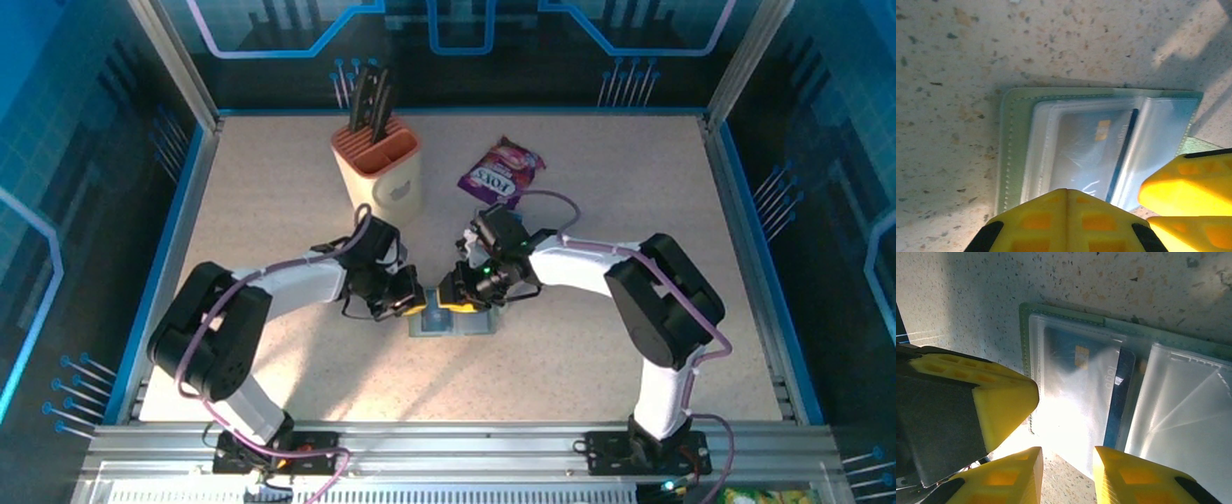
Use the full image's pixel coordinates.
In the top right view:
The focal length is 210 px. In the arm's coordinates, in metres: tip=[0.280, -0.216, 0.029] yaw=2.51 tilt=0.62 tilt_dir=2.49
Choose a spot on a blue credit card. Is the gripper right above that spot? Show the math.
Blue credit card: pixel (1085, 147)
Going straight down, the gripper lands at: (1050, 182)
Gap right in the picture ≈ 0.023 m
Gap up in the picture ≈ 0.013 m
Picture right, in the arm's axes = (cos(yaw), sin(yaw)) = (cos(2.51), sin(2.51)) = (-0.807, 0.590)
Picture up, in the arm's axes = (-sin(yaw), cos(yaw)) = (-0.590, -0.807)
Move = gap right × picture right + gap up × picture up = 0.023 × (-0.807, 0.590) + 0.013 × (-0.590, -0.807) = (-0.026, 0.003) m
New position = tip + move = (0.280, -0.216) + (-0.026, 0.003) = (0.254, -0.213) m
Distance to move = √((-0.026)² + 0.003²) = 0.026 m
Lined up (within 0.02 m)? 0.026 ≥ 0.02, so no
